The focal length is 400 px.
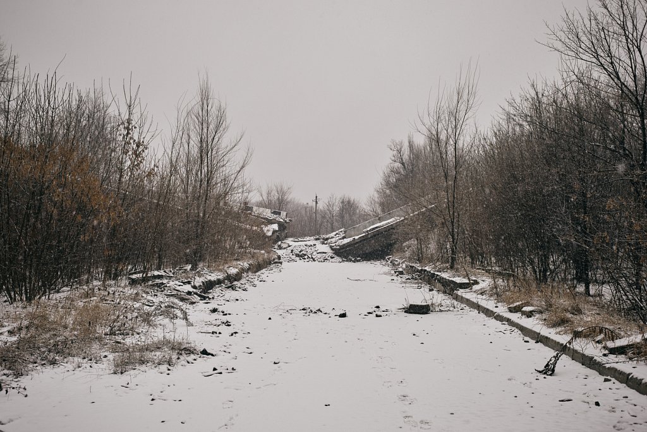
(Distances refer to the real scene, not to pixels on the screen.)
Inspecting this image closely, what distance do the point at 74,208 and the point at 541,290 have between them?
8.44 meters

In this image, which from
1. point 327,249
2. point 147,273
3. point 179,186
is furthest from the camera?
point 327,249

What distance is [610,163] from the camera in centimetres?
614

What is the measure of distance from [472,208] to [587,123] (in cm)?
493

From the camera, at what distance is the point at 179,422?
2988mm

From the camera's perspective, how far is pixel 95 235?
760cm

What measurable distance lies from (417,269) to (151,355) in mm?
11392

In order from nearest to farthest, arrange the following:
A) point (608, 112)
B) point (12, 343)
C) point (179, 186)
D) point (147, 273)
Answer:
point (12, 343) < point (608, 112) < point (147, 273) < point (179, 186)

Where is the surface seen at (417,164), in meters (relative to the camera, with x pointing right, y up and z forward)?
(9.04, 4.93, 38.56)

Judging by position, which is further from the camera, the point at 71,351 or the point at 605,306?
the point at 605,306

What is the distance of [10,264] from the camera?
5777 millimetres

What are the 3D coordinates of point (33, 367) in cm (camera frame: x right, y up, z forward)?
(-276, -144, 383)

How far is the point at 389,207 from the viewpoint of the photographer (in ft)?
113

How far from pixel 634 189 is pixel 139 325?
24.1 feet

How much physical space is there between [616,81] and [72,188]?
9.08 meters

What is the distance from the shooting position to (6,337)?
4348 mm

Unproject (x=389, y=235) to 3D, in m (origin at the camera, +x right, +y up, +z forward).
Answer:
(3.71, -1.12, 22.64)

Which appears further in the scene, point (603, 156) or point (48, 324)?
point (603, 156)

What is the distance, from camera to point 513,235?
29.7 feet

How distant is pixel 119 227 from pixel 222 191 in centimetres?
542

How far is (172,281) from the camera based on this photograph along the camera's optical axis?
8.71 m

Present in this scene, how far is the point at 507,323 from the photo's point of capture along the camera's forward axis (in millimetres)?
6402

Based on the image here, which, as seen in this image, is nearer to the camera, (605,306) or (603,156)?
(605,306)
